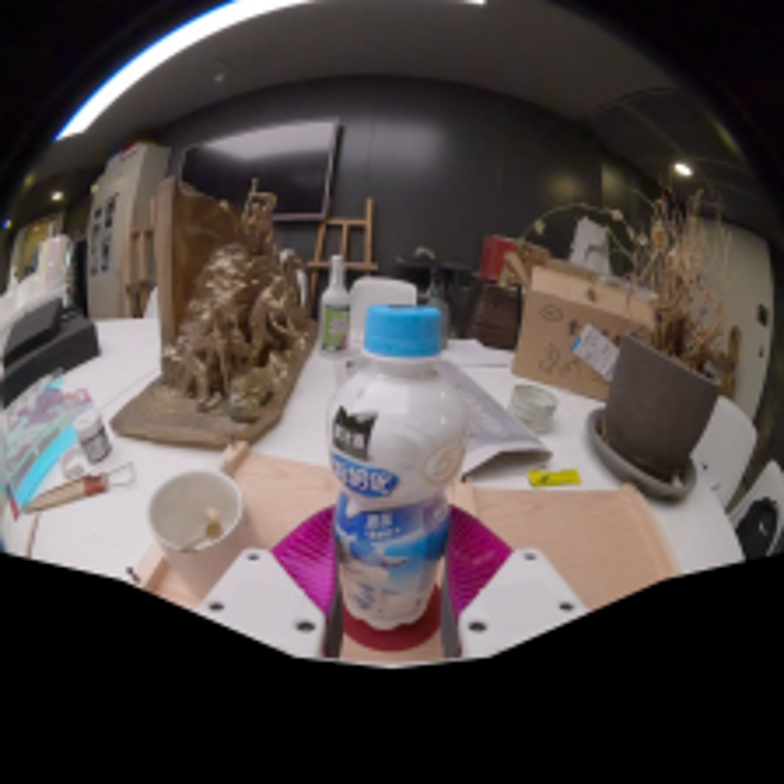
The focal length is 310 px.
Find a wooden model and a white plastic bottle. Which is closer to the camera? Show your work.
Wooden model: pixel (239, 334), depth ≈ 40.2 cm
White plastic bottle: pixel (397, 474), depth ≈ 9.6 cm
Compare the depths: 9.6 < 40.2
Closer to the camera: white plastic bottle
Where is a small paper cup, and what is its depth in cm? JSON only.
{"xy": [194, 519], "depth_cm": 21.7}
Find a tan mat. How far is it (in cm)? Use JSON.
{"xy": [596, 533], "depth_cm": 27.2}
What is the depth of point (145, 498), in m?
0.24
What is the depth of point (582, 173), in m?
1.73
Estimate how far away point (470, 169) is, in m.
1.83
